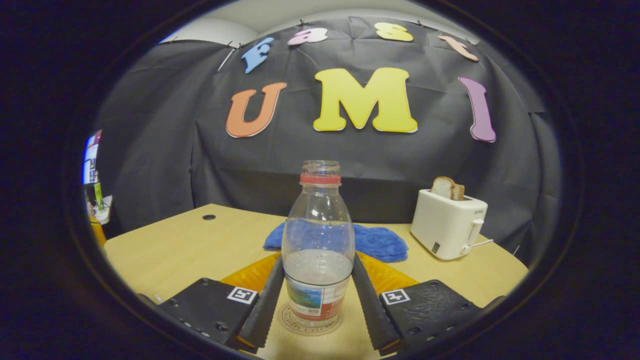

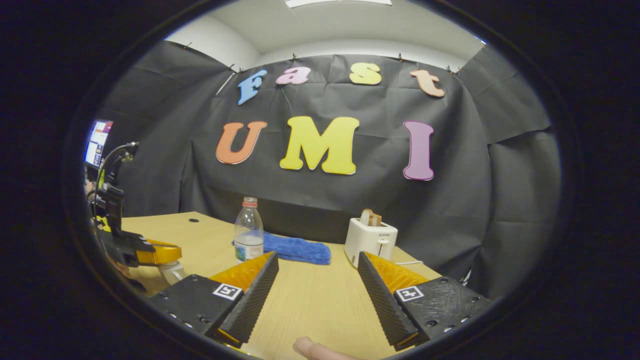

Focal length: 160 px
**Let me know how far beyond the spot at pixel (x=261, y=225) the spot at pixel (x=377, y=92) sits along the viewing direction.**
around 16.0 inches

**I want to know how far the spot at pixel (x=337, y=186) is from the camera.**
around 26.9 inches

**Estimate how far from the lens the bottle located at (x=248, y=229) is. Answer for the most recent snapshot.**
around 10.7 inches

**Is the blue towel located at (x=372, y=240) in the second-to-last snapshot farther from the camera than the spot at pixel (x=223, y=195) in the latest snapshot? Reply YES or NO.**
NO

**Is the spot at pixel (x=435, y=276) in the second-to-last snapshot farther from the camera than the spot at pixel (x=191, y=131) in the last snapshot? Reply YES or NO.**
NO

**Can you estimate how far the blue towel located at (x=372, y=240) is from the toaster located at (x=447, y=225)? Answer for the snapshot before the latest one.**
around 7.7 inches

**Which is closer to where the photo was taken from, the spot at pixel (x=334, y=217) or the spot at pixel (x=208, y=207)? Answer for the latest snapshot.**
the spot at pixel (x=334, y=217)

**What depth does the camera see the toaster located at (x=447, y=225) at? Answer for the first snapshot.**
around 10.5 inches

